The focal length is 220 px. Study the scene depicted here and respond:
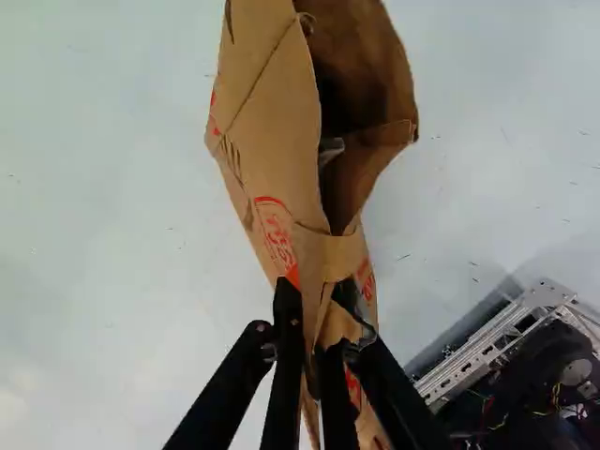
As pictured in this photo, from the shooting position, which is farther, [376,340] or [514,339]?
[514,339]

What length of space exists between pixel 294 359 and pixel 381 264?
0.370m

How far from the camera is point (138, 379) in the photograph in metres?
0.534

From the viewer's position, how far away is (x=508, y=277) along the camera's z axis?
17.79 inches

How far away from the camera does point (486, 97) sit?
0.355m

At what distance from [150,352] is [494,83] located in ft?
2.797

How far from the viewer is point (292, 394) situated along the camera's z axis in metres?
0.093

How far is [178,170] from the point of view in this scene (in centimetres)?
38.9

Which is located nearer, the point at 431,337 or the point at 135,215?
the point at 135,215

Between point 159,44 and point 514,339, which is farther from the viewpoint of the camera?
point 514,339

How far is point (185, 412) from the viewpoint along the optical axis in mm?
566

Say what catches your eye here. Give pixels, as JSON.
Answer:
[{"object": "bag", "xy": [267, 159]}]

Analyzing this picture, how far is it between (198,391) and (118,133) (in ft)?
1.918

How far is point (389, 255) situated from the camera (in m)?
0.439

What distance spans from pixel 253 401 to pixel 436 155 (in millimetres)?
683

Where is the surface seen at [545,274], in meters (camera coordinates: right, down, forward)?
(0.486, 0.083, 0.448)

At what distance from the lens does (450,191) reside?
0.401 meters

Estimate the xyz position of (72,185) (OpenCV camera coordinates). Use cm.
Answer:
(-42.8, -8.9, 39.7)
